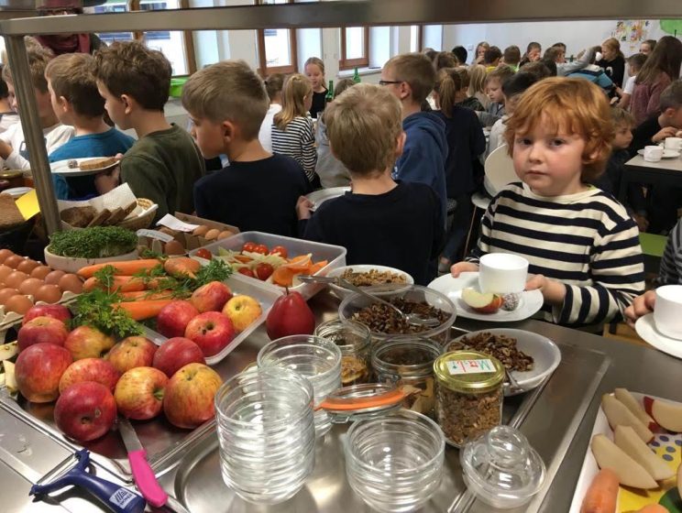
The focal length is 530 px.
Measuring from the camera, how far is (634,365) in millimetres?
994

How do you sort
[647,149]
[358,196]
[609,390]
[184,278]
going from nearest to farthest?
[609,390] < [184,278] < [358,196] < [647,149]

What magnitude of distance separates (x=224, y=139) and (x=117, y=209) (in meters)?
0.50

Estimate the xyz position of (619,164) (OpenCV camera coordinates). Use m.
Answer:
(1.80, -0.60, 3.43)

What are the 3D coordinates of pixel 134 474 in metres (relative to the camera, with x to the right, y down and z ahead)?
(-0.28, 0.30, 0.73)

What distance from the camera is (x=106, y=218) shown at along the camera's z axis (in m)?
1.56

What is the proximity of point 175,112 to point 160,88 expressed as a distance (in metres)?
4.03

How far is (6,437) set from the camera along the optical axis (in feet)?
2.74

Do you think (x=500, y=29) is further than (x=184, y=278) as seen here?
Yes

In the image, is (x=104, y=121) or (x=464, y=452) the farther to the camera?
(x=104, y=121)

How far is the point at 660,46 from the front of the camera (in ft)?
15.2

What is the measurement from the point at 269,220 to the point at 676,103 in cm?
339

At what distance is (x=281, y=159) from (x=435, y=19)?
54.2 inches

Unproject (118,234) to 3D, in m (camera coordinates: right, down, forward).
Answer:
(-0.58, -0.06, 1.39)

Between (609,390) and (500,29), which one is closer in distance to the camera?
(609,390)

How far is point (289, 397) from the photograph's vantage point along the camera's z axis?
75cm

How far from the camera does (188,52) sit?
6301mm

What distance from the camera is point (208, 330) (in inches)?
40.3

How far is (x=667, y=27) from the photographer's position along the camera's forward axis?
8281mm

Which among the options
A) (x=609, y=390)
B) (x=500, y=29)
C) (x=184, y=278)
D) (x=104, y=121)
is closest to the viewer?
(x=609, y=390)

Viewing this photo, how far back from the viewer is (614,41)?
7.22m

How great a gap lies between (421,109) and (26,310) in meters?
2.27

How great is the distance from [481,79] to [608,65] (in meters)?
3.39
